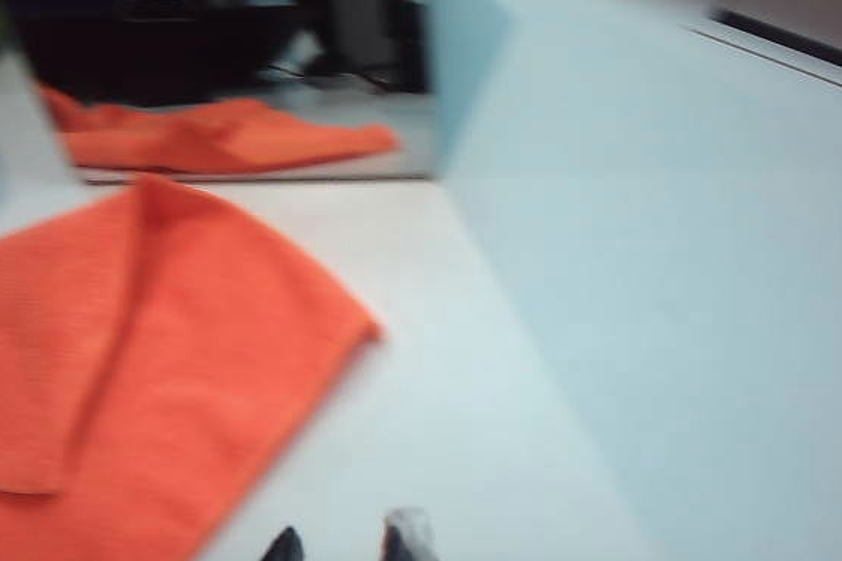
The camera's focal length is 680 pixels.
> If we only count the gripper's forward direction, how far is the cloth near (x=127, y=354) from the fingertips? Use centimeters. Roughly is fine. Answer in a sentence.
The remaining forward travel before the fingers are even with the cloth near (x=127, y=354) is 19 cm.
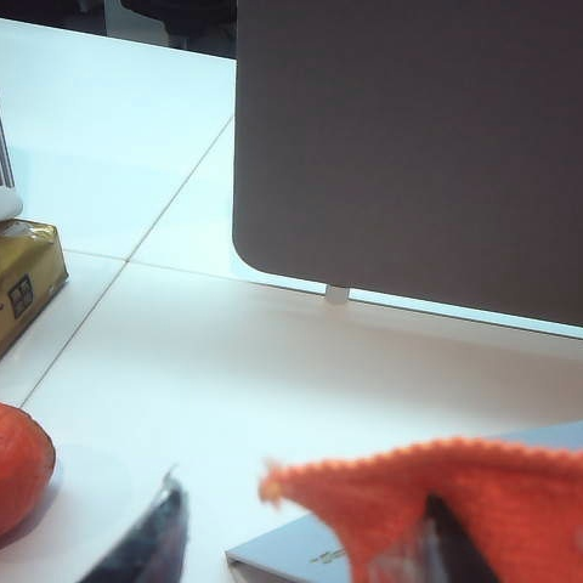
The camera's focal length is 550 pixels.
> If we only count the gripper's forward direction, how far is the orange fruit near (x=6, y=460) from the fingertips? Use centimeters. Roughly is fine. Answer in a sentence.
The remaining forward travel before the fingers are even with the orange fruit near (x=6, y=460) is 14 cm.
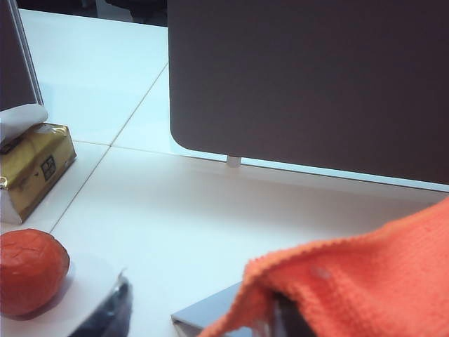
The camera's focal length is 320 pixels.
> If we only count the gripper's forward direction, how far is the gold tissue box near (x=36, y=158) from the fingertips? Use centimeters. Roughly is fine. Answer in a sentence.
The remaining forward travel before the fingers are even with the gold tissue box near (x=36, y=158) is 28 cm.
